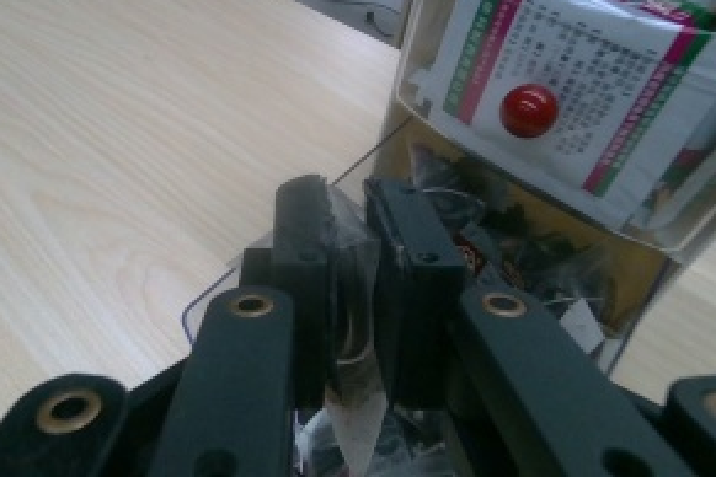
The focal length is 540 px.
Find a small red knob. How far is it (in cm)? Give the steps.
Position in the image: (527, 114)
Edge pixels: (509, 130), (547, 92)
Apparent size = √((547 − 509)² + (130 − 92)²) = 54 px
Real size ≈ 1.6 cm
Distance from the camera = focal length × real size ÷ apparent size = 540 × 1.6 ÷ 54 = 16.0 cm
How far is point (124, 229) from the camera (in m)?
0.294
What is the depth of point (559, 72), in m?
0.167
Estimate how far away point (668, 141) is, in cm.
15.8
